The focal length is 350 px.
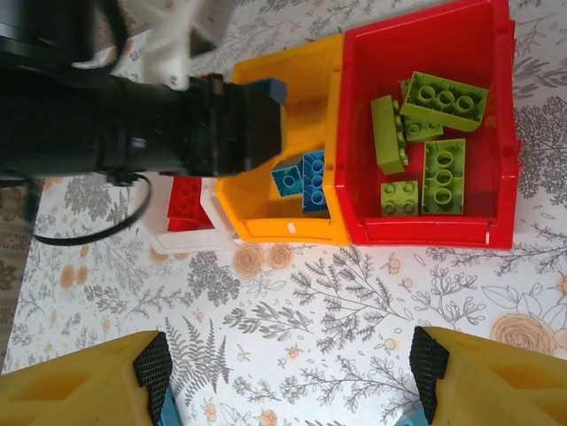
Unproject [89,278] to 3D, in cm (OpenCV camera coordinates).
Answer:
(-30.4, 10.1, 52.9)

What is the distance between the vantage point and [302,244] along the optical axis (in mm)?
361

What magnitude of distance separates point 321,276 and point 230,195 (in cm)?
11.9

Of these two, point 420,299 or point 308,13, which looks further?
point 308,13

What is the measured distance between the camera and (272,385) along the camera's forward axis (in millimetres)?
344

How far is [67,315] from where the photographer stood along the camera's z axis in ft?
1.76

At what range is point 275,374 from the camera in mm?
345

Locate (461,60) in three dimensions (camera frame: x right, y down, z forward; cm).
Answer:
(14.9, -12.9, 29.2)

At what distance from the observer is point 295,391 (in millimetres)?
331

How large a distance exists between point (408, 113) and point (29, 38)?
263 mm

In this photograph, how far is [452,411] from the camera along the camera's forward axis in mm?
73

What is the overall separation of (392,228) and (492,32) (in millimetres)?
158

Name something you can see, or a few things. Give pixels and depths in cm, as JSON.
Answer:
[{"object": "yellow-orange rectangular plastic bin", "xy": [283, 228], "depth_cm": 33.1}, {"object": "white rectangular plastic bin", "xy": [182, 239], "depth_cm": 39.2}, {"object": "red rectangular plastic bin", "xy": [425, 232], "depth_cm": 26.5}, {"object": "red brick", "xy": [186, 197], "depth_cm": 39.8}]

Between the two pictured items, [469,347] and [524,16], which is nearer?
[469,347]

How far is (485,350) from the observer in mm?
74

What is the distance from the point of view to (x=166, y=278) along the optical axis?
1.469 feet

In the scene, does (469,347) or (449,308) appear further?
(449,308)

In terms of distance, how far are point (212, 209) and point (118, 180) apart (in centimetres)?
13.1
